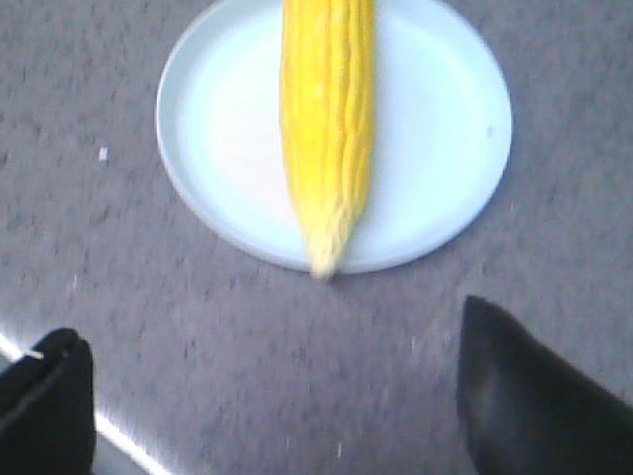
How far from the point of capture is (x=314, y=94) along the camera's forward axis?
1.075 feet

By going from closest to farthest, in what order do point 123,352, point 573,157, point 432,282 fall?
point 123,352 < point 432,282 < point 573,157

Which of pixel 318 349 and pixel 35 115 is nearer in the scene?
pixel 318 349

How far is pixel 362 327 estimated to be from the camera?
0.344 metres

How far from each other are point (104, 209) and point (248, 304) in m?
0.091

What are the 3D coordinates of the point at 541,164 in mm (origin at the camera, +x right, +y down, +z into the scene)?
(120, -40, 380)

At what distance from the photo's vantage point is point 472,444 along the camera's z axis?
118 millimetres

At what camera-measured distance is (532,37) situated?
406 millimetres

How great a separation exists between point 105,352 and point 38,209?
0.085 metres

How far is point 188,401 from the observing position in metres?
0.327

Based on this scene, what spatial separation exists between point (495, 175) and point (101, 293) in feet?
0.675

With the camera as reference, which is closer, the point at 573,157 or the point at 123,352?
the point at 123,352

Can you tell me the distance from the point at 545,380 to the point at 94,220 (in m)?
0.297

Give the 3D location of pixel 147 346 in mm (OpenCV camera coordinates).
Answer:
(-82, 53, 334)

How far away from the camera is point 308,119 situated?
0.326m

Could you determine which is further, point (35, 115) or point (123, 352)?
point (35, 115)

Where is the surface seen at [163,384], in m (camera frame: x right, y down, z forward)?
(-0.073, 0.069, 0.329)

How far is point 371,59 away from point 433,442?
18.6 centimetres

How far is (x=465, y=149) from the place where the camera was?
1.219ft

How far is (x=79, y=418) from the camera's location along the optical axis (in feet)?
0.352

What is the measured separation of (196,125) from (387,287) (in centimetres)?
13.3

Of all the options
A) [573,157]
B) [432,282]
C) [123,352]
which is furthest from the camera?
[573,157]

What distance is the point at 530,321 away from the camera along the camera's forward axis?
0.351 meters
